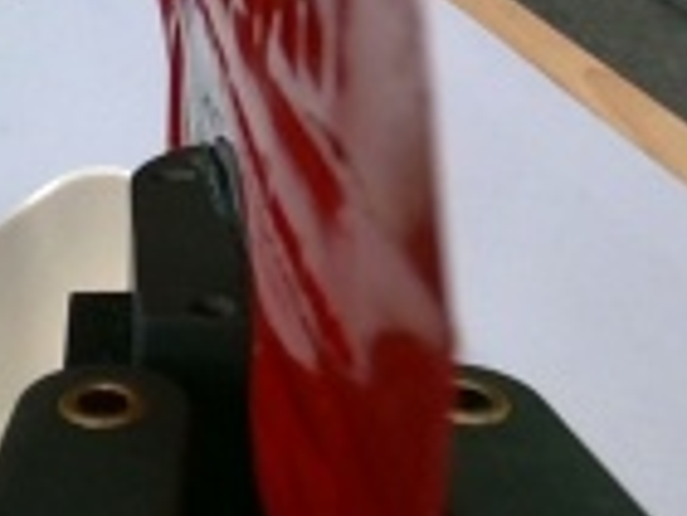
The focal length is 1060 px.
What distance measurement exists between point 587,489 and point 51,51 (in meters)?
0.433

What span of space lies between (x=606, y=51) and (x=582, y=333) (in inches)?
38.09

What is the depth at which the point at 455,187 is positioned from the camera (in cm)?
42.6

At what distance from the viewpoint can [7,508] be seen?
62mm

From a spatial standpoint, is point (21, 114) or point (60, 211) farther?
point (21, 114)

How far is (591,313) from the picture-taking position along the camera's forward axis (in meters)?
0.397

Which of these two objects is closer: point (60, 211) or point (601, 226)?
point (60, 211)

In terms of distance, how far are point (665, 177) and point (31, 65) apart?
0.267 metres

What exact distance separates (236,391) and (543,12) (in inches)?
51.40

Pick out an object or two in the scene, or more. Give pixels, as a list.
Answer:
- red bag (299, 60)

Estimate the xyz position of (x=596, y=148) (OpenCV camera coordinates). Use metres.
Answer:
(0.095, -0.043, 0.430)

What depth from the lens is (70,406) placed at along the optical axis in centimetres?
7.3

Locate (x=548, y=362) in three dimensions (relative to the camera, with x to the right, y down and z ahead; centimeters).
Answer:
(6.9, 3.6, 38.8)

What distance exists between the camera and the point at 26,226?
318mm

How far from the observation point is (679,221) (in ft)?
1.360

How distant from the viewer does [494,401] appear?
80mm

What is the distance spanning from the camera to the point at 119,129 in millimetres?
442

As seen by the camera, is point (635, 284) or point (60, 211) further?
point (635, 284)
